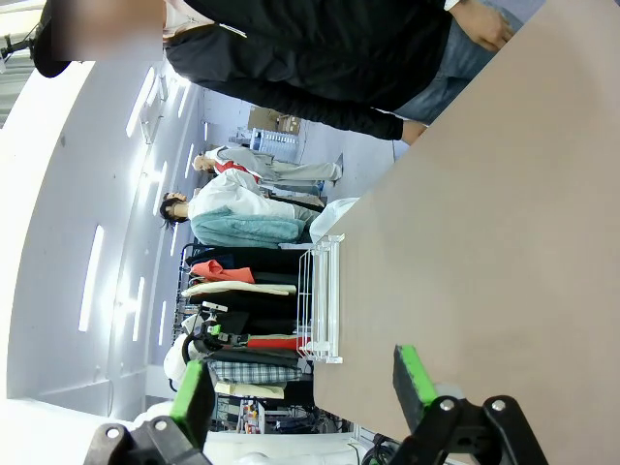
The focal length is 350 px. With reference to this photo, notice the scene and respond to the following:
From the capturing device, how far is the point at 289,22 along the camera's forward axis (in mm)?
551

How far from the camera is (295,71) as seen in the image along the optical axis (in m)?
0.632

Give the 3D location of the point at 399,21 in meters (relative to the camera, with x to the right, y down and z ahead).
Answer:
(0.179, -0.418, 0.560)

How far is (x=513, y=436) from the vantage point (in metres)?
0.076

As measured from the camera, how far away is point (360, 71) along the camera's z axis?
2.083 feet

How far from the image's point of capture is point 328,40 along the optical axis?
0.581m

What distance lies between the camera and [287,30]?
56.3 cm

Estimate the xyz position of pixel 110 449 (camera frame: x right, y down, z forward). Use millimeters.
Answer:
(-56, 59, 79)

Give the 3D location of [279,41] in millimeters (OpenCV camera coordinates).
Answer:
(-47, -373, 579)

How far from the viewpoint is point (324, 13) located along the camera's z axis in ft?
1.778

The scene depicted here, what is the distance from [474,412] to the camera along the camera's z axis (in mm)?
94

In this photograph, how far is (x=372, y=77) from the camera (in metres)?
0.651
